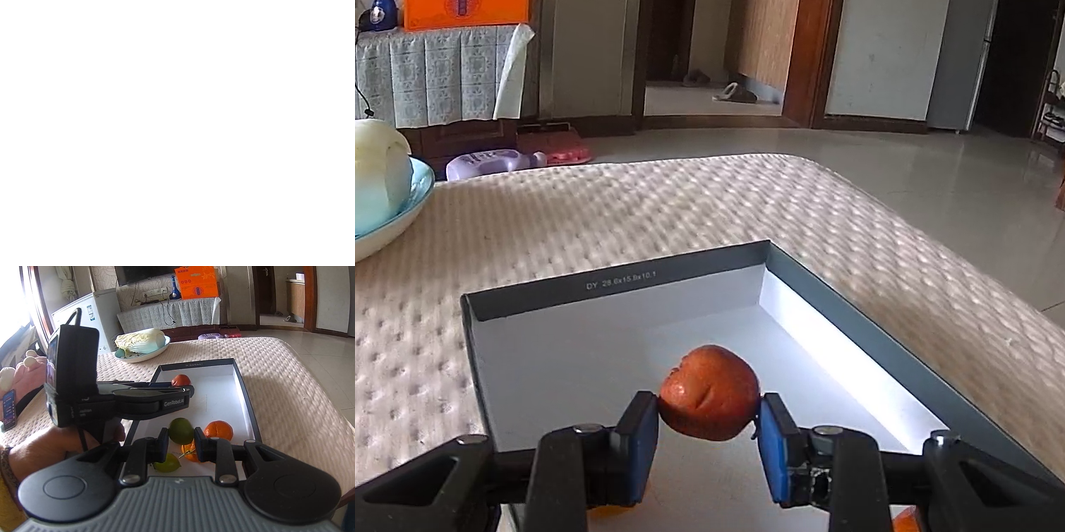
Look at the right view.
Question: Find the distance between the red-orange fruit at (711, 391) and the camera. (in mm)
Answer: 147

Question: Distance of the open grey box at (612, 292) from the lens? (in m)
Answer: 0.262

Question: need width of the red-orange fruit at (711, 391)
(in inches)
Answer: 1.1

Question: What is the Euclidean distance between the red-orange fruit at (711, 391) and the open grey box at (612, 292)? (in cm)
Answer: 12.8

